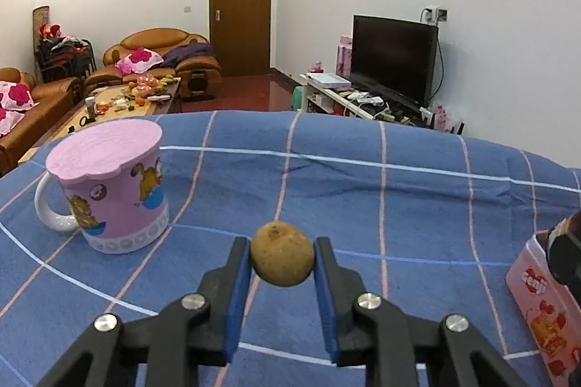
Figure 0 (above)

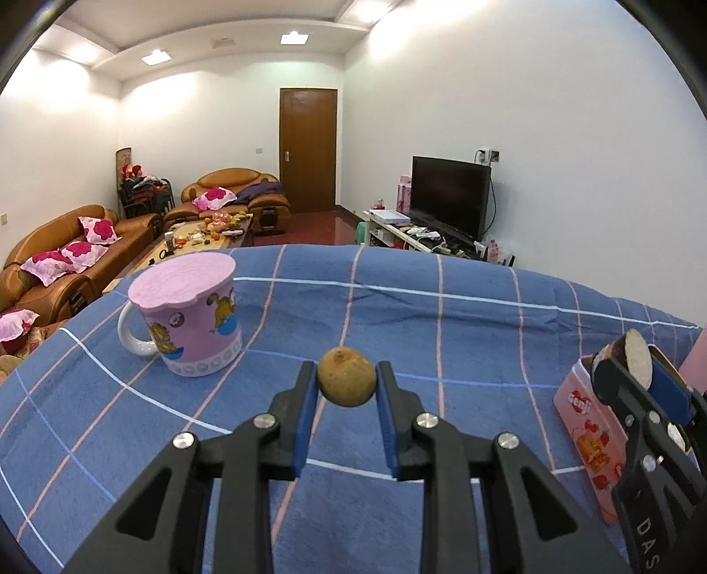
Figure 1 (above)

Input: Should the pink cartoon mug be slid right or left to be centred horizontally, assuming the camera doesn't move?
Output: right
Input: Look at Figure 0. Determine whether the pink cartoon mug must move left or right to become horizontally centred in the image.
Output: right
